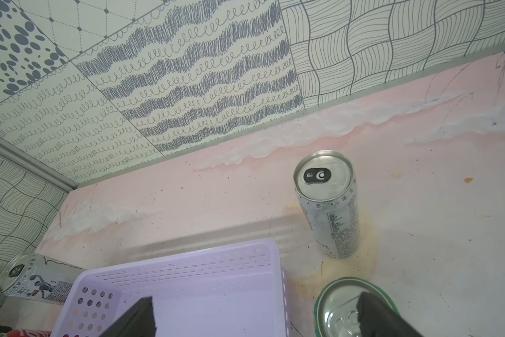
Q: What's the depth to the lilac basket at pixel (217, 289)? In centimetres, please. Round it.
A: The camera sees the lilac basket at pixel (217, 289) at a depth of 33 centimetres.
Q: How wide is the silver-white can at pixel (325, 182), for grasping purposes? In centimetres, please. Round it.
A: The silver-white can at pixel (325, 182) is approximately 5 centimetres in width.
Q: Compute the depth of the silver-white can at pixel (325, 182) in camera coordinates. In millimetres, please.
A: The silver-white can at pixel (325, 182) lies at roughly 198 millimetres from the camera.
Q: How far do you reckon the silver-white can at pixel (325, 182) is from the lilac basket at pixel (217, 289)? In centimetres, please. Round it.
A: The distance separating the silver-white can at pixel (325, 182) and the lilac basket at pixel (217, 289) is roughly 24 centimetres.
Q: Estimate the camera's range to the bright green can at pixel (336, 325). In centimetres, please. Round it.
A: The bright green can at pixel (336, 325) is at a depth of 16 centimetres.
